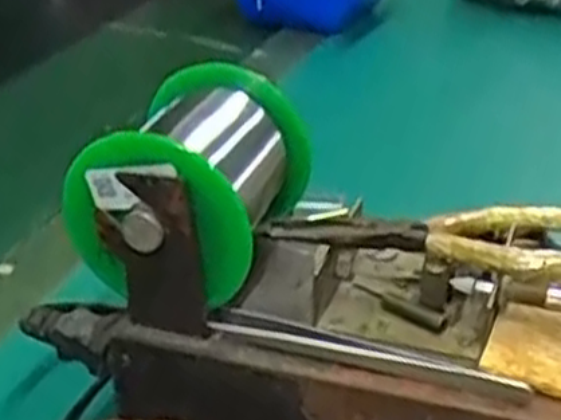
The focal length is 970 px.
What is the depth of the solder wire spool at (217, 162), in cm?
36.3
